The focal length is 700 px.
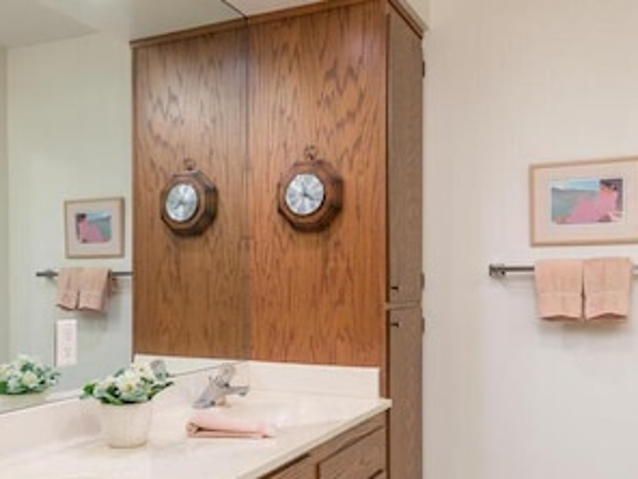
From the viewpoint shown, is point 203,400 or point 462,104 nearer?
point 203,400

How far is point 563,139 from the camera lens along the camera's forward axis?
2.80m

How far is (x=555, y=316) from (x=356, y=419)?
908mm

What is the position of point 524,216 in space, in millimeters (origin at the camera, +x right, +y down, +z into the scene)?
(789, -82, 2829)

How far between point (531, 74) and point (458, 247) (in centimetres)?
72

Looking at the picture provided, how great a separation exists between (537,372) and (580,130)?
0.93 metres

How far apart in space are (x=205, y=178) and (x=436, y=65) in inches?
42.9

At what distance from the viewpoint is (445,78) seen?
2.98 m

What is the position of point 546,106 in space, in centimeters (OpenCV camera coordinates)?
(86, -50, 283)

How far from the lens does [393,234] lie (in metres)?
2.59

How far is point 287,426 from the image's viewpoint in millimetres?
2168

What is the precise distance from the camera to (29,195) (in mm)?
1849

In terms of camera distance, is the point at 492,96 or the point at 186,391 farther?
the point at 492,96

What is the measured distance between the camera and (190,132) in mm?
2591

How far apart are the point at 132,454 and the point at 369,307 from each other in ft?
3.55

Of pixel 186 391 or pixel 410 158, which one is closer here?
pixel 186 391

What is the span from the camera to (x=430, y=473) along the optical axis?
2923 millimetres

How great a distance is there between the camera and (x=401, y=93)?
2.73 metres

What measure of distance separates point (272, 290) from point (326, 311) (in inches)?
9.1

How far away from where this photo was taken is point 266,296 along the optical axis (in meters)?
2.68

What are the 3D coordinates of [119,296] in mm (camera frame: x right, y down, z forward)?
(-634, 182, 2157)
